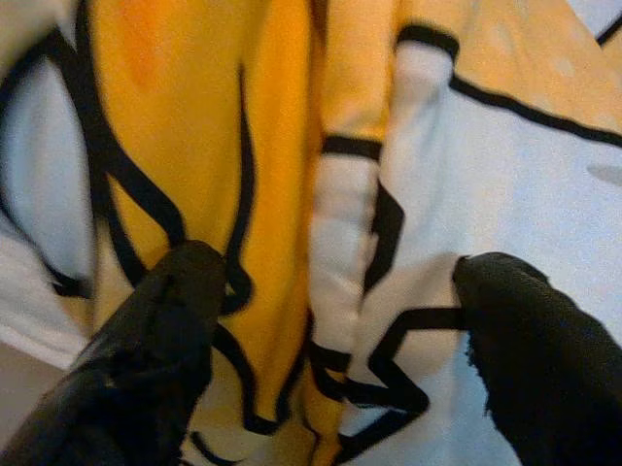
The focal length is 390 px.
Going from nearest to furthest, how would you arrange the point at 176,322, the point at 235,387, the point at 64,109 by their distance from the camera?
the point at 176,322
the point at 64,109
the point at 235,387

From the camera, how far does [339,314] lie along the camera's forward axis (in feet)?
0.349

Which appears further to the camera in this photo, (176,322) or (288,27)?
(288,27)

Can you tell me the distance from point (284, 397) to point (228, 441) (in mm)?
24

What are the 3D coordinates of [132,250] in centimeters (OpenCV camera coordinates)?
(-4.4, 0.5, 10.0)

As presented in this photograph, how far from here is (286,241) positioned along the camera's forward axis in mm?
111

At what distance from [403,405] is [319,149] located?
2.87 inches

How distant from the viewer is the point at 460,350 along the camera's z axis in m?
0.104

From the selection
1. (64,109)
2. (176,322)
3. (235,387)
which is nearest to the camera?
(176,322)

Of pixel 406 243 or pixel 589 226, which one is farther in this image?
pixel 589 226

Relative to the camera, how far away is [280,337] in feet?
0.383

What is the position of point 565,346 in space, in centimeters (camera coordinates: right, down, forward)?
(4.3, 1.9, 6.6)

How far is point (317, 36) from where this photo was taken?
10.8 centimetres

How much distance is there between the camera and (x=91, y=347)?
0.208 ft

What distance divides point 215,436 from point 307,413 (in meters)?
0.031

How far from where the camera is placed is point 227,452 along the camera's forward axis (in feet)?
0.419

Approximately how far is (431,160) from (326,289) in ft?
0.146

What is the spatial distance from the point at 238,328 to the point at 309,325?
21 mm

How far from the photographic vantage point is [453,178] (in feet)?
0.363

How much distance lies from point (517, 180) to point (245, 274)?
8.8 centimetres

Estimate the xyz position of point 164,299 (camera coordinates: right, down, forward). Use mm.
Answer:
(-27, 13, 74)

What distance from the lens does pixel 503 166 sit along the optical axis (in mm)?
120

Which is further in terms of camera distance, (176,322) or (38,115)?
(38,115)
